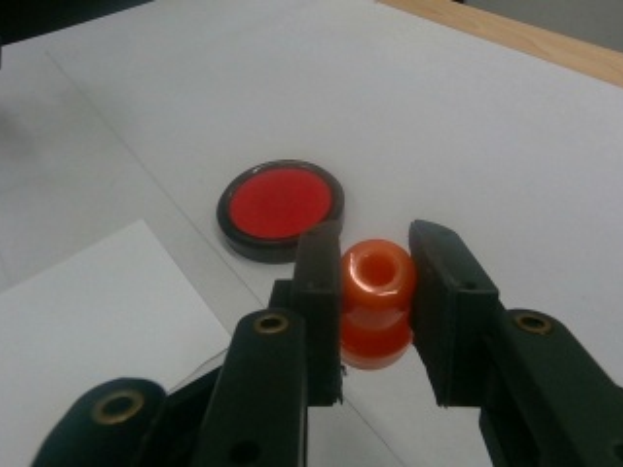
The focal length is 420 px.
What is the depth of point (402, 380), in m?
0.173
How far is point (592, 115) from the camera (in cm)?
28.7
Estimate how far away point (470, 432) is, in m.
0.158
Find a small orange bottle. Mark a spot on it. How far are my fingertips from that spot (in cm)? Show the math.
Where the fingertips would meet: pixel (371, 257), depth ≈ 11.2 cm
Small orange bottle: pixel (376, 265), depth ≈ 9.5 cm
Ahead = object depth − fingertip depth = 9.5 − 11.2 = -1.7 cm
Right of the fingertips ≈ 0.0 cm
Down from the fingertips ≈ 0.1 cm
Distance = √(ahead² + right² + down²) = √((-1.7)² + 0.0² + 0.1²) = 1.7 cm
